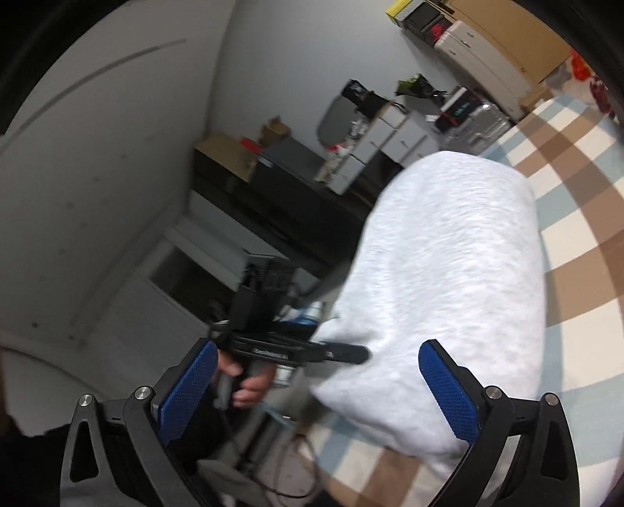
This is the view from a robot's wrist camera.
the dark cabinet seen at 273,183 distance from viewpoint: 2.12 meters
closer one (point 348,123, point 156,301): point 348,123
camera depth of point 404,152: 1.42 meters
estimated depth of point 382,139: 1.43 meters
the dark cabinet seen at 273,183 distance from point 146,381: 2.90 meters
straight-line distance point 156,301 to point 265,194: 2.07 meters
point 265,194 distance from lens: 2.27 meters
